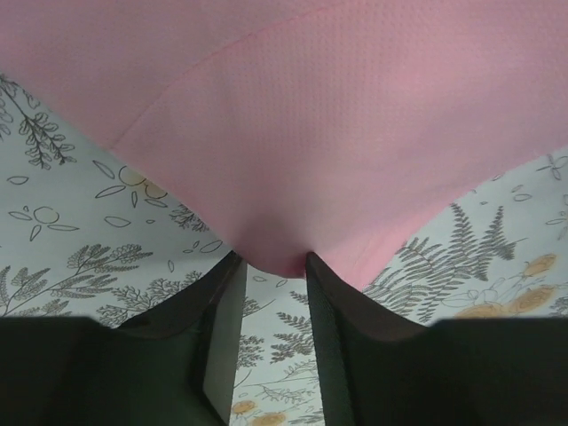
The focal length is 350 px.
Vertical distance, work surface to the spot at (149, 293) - 0.0 cm
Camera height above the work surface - 10.9 cm
